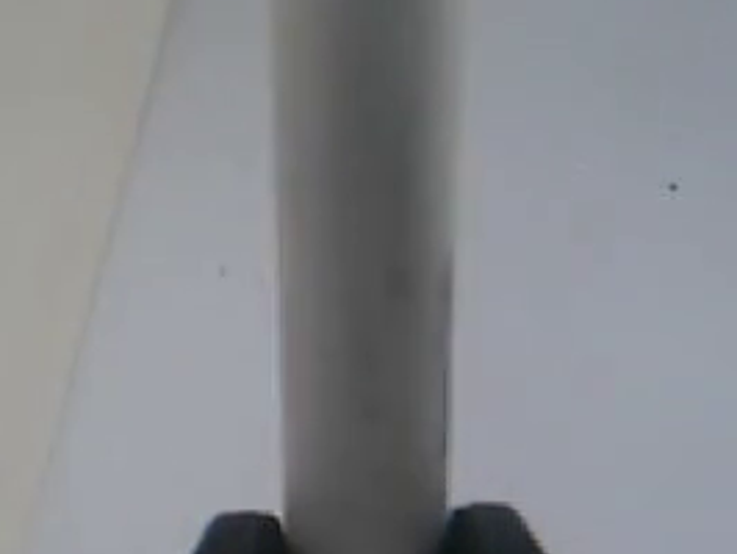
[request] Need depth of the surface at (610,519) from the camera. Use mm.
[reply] 419
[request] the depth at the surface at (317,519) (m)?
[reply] 0.10
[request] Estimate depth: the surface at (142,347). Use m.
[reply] 0.48
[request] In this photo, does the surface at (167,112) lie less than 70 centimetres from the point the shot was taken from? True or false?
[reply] True.
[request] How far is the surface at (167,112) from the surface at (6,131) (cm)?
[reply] 6
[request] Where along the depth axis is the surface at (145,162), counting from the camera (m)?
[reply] 0.45
